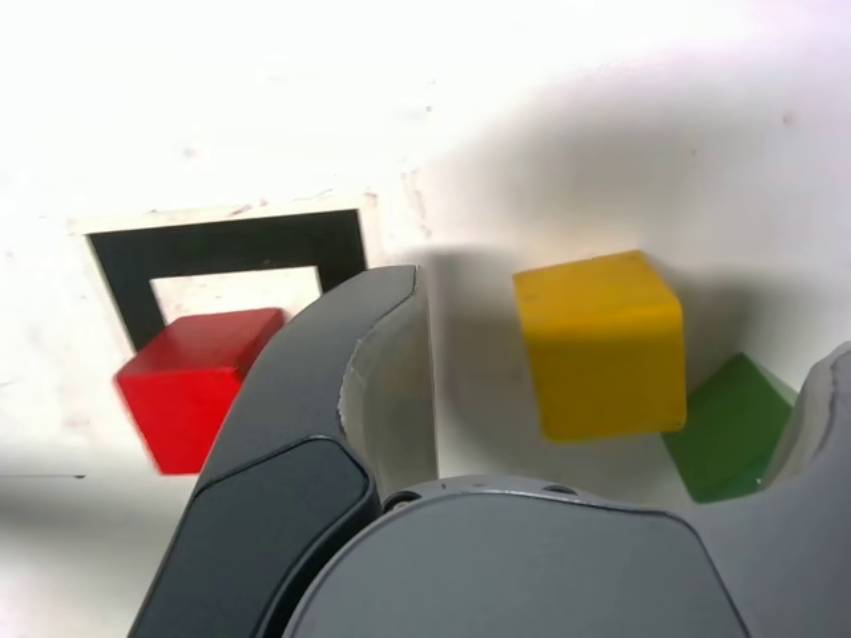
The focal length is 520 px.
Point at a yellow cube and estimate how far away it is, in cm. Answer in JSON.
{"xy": [601, 318], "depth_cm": 13.3}
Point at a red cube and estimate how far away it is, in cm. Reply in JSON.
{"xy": [178, 386], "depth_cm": 15.6}
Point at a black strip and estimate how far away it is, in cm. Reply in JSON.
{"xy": [323, 239], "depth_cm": 17.3}
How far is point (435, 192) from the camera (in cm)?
16.2
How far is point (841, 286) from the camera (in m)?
0.165
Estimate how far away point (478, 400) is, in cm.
19.7
